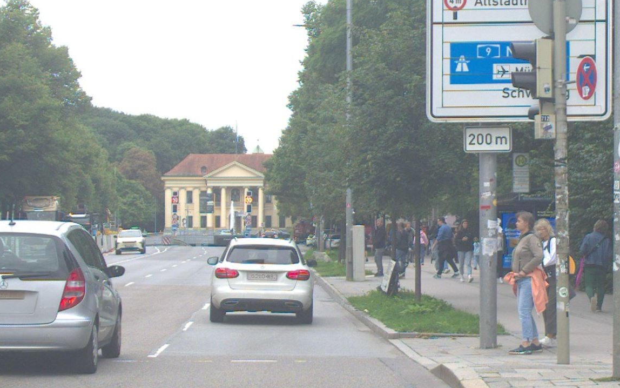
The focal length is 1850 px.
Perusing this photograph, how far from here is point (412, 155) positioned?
34.5m

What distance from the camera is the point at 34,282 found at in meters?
17.9

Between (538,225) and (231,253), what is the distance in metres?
8.74

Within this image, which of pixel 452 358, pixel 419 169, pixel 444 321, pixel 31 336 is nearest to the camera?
pixel 31 336

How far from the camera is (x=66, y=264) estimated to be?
59.6 feet

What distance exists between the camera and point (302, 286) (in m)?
30.6

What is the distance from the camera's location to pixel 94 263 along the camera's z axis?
18.1 metres

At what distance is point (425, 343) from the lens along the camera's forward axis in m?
24.9

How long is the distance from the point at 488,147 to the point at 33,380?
794cm

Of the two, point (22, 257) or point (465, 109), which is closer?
point (22, 257)

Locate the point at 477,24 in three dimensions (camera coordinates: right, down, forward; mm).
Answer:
(2113, -2121, 23434)

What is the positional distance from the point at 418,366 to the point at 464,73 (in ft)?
15.9

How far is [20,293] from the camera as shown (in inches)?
702

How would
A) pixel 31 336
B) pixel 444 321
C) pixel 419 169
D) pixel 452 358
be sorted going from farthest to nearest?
1. pixel 419 169
2. pixel 444 321
3. pixel 452 358
4. pixel 31 336

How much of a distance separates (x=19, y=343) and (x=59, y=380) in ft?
1.70

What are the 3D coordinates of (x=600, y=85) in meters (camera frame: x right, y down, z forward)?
(3.65, -1.35, 23.32)

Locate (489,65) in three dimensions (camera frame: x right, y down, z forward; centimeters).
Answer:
(226, -161, 2342)

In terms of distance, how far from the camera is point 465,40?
76.9ft

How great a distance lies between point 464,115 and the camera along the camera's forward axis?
23.5 meters

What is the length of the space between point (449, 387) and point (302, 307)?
1386cm

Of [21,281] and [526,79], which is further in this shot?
[526,79]

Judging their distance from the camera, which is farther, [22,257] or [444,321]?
[444,321]

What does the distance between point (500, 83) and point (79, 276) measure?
24.3ft
